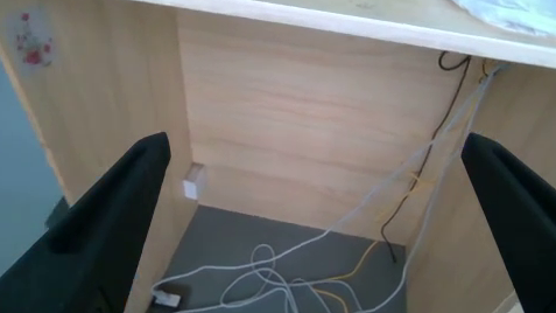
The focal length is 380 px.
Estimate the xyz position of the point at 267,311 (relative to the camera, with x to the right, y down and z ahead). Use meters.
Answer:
(-0.029, 0.445, 1.120)

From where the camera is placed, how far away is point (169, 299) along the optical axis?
44.22 inches

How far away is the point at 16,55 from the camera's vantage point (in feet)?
1.63

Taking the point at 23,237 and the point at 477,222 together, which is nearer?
the point at 477,222

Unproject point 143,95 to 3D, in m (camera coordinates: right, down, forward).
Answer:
(-0.281, -0.129, 0.829)

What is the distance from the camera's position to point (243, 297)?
114.8 cm

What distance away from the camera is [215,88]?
1.00m

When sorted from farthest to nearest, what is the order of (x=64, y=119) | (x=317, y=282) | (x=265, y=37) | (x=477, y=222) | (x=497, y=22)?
(x=317, y=282), (x=265, y=37), (x=477, y=222), (x=64, y=119), (x=497, y=22)

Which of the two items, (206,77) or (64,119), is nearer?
(64,119)

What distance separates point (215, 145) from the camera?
1141 mm

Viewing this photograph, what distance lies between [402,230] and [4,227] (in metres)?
1.27

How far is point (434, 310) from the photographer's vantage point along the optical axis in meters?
0.93

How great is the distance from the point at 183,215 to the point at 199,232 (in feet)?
0.29

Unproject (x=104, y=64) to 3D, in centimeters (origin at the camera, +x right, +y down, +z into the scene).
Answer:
(-29.7, -15.7, 67.6)

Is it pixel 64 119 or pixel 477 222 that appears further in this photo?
pixel 477 222

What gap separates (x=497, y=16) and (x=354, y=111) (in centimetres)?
61.4

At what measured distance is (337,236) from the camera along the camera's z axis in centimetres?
127.3

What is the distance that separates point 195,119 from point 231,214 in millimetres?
387

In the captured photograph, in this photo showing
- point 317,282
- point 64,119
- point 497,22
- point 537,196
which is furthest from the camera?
point 317,282

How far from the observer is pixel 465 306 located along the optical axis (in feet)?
2.53

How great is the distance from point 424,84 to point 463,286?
1.465ft

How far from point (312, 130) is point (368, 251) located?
0.47 meters

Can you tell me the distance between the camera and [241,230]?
50.70 inches
